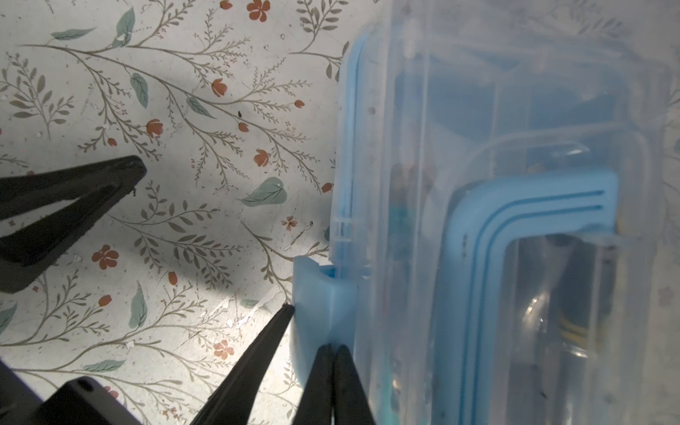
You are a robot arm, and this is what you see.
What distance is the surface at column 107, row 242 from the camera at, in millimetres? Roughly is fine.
183 millimeters

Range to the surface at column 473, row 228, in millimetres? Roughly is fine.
79 millimeters

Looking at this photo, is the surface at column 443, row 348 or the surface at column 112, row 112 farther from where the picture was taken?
the surface at column 112, row 112

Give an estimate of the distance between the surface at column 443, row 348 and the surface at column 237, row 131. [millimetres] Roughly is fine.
180 millimeters

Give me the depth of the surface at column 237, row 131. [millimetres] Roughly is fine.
189 millimeters

